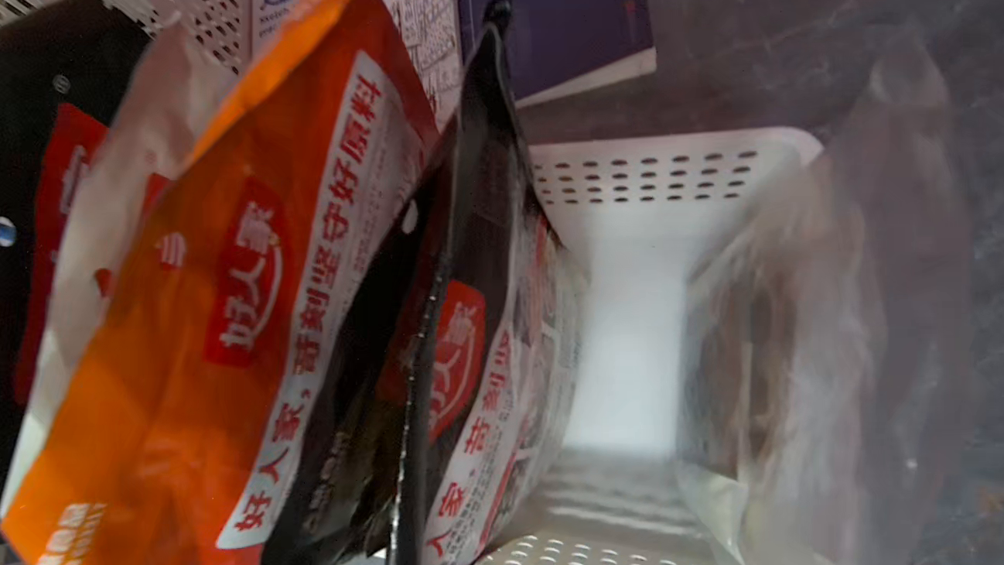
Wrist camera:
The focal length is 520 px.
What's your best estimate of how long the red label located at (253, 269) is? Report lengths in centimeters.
4.6cm

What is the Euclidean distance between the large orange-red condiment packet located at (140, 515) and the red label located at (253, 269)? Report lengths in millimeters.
65mm

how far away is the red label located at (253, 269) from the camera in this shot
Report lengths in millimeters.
145mm

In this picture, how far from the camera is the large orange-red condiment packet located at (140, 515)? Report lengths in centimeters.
13.1cm

